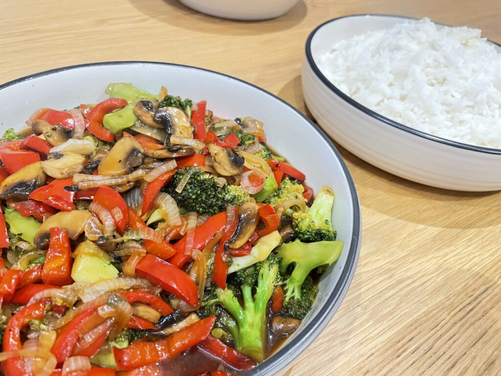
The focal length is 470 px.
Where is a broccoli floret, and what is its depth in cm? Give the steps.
Pixel: (251, 308)
Endpoints: (241, 352), (270, 254)
Size in pixels = √((270 − 241)² + (352 − 254)²) = 102 px
True size ≈ 6.4 cm
Distance = focal length × true size / size in pixels = 470 × 6.4 / 102 = 29.5 cm
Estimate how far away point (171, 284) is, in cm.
27.5
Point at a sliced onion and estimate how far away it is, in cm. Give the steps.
Pixel: (105, 179)
Endpoints: (74, 182), (147, 173)
Size in pixels = √((147 − 74)² + (182 − 173)²) = 74 px
True size ≈ 4.7 cm
Distance = focal length × true size / size in pixels = 470 × 4.7 / 74 = 29.9 cm
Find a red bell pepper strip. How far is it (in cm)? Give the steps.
Pixel: (162, 346)
Endpoints: (116, 363), (213, 324)
Size in pixels = √((213 − 116)² + (363 − 324)²) = 105 px
True size ≈ 5.9 cm
Distance = focal length × true size / size in pixels = 470 × 5.9 / 105 = 26.4 cm
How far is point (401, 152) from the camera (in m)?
0.399
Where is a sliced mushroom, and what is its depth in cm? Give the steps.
Pixel: (62, 223)
Endpoints: (34, 238), (90, 213)
Size in pixels = √((90 − 34)² + (238 − 213)²) = 61 px
True size ≈ 3.7 cm
Distance = focal length × true size / size in pixels = 470 × 3.7 / 61 = 28.5 cm
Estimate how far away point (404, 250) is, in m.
0.382
